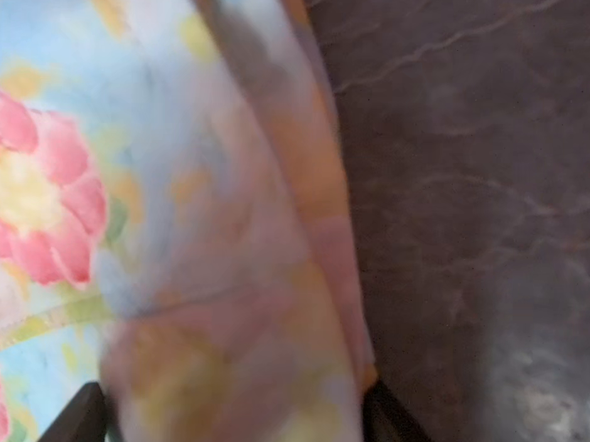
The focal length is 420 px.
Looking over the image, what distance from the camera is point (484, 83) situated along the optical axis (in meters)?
0.087

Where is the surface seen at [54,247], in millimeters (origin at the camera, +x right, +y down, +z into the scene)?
(-57, 6, 94)

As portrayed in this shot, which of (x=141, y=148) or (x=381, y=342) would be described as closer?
(x=141, y=148)

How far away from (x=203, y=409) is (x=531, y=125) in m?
0.082

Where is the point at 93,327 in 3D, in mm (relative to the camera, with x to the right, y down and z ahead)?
(-48, 24, 98)

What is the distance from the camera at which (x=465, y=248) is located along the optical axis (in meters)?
0.095

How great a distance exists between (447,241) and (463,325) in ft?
0.055

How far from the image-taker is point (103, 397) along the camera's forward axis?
0.093m

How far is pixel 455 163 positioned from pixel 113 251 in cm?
7.4

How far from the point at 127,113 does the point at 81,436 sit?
59 mm

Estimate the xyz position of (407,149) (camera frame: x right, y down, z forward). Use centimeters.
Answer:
(2.2, -1.5, 9.2)

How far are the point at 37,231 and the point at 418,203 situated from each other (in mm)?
86

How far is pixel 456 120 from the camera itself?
89 millimetres

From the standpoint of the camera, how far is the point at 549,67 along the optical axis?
0.085m

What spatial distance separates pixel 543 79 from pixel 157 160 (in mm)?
75

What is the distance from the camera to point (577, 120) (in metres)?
0.086

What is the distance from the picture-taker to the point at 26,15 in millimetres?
72

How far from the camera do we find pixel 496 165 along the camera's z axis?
0.090m

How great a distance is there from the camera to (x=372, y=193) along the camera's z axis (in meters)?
0.095
